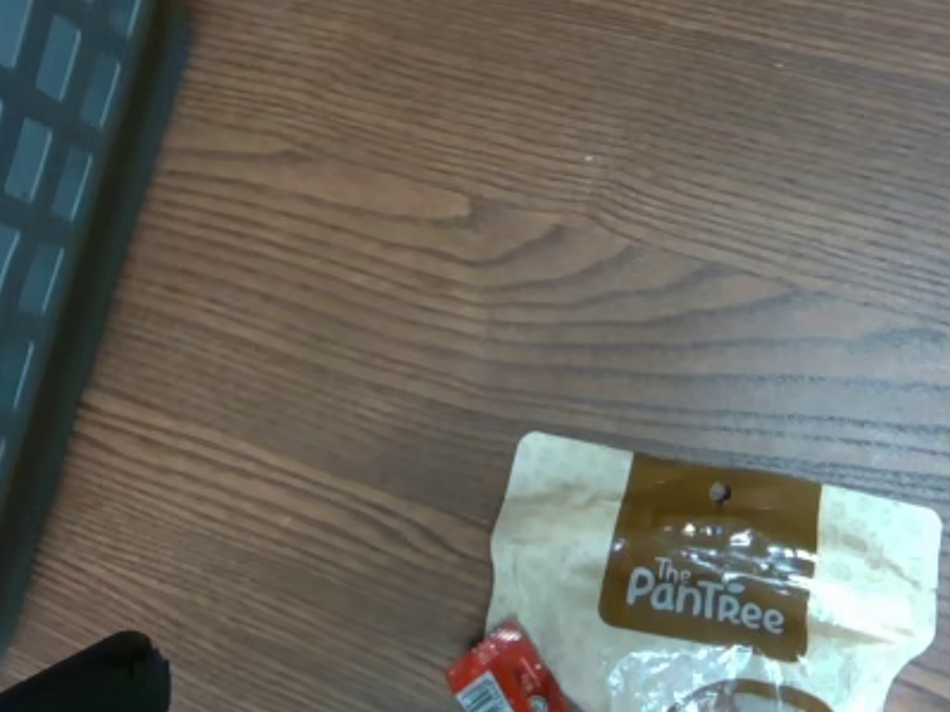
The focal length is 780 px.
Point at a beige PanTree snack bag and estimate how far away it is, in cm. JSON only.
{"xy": [715, 591], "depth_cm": 27.5}
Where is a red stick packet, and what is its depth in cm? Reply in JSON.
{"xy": [503, 686], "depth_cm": 27.8}
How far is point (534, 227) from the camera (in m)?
0.310
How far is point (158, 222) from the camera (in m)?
0.334
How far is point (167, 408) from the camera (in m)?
0.325
